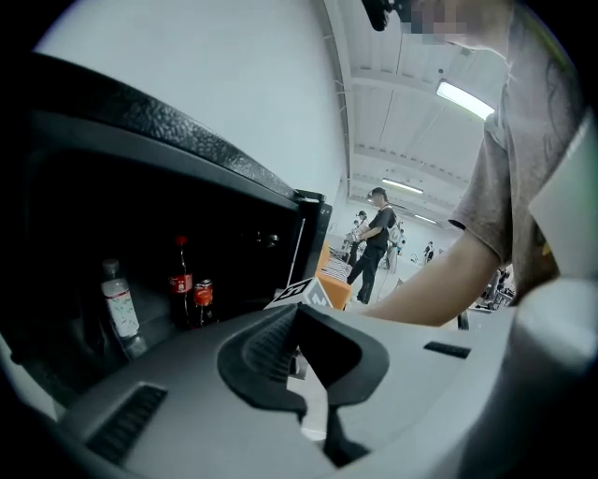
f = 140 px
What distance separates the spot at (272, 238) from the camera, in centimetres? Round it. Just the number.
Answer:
30
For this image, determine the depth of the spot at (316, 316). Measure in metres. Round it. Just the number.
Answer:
0.09
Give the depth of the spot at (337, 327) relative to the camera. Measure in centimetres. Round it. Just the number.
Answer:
7
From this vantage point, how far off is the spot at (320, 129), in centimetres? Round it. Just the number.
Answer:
128
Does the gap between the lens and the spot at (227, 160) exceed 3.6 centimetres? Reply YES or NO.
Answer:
YES.
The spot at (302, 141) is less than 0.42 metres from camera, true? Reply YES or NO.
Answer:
NO.
